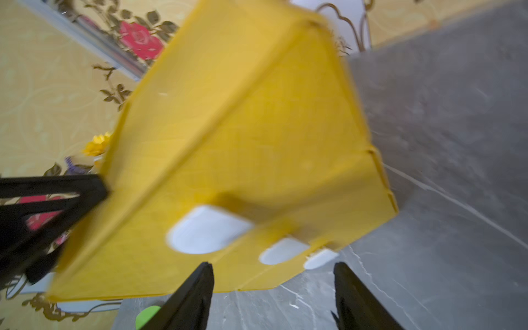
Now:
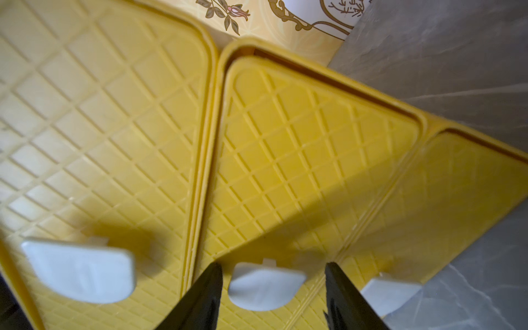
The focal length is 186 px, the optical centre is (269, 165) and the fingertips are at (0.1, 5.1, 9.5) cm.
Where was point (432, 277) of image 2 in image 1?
[340, 250]
